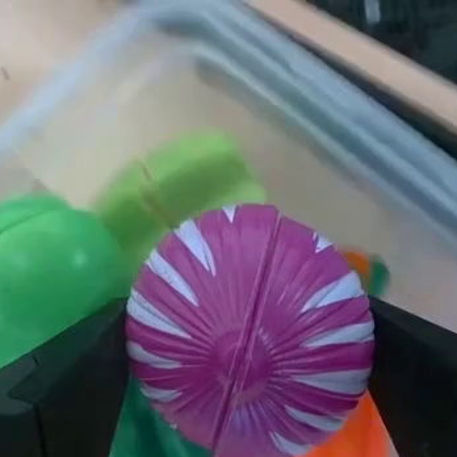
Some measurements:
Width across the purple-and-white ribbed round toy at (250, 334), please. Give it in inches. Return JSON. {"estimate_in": 2.1}
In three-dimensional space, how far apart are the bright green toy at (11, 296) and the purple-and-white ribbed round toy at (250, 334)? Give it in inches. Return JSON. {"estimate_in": 2.4}
